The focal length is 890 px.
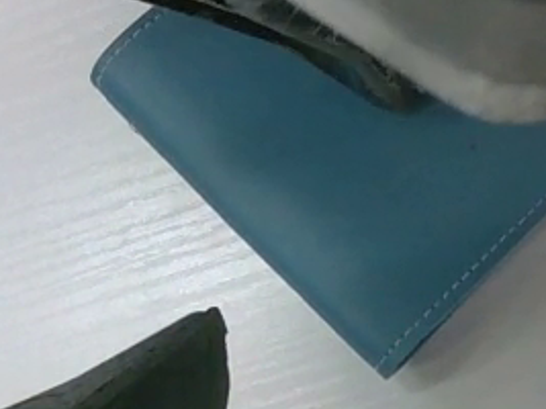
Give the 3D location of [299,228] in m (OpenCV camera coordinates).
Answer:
(0.007, 0.005, 0.204)

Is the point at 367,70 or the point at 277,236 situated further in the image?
the point at 277,236

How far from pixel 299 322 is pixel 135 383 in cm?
10.6

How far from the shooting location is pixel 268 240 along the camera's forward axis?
206 mm

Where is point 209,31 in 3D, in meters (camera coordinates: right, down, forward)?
(-0.014, -0.041, 0.220)

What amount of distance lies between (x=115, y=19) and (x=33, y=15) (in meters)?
0.023

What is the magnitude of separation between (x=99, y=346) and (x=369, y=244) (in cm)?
7.6

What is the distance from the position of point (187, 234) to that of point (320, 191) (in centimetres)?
4.4

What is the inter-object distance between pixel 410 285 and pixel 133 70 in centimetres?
8.4

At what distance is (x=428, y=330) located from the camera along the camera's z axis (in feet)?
0.629

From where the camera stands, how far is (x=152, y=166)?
0.240 metres

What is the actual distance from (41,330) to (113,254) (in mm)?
25

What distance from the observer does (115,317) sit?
23.3 cm

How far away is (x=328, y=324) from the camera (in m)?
0.201

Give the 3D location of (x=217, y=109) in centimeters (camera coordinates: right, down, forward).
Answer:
(-1.2, -2.2, 21.5)

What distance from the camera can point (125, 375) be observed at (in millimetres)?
117

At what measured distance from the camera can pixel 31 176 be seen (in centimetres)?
24.9

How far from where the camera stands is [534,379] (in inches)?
7.82

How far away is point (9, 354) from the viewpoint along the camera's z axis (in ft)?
0.782
